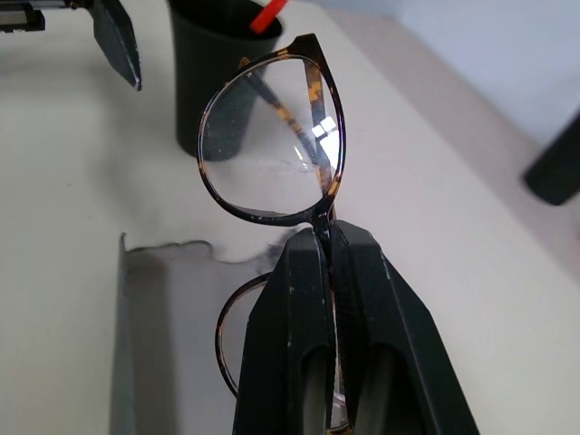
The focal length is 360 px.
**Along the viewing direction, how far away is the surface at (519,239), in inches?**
14.0

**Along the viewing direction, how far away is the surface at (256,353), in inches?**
2.4

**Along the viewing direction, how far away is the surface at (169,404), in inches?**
7.1

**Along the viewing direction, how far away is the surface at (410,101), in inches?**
19.4

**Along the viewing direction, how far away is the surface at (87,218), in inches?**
9.4

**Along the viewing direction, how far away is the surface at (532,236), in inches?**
14.4

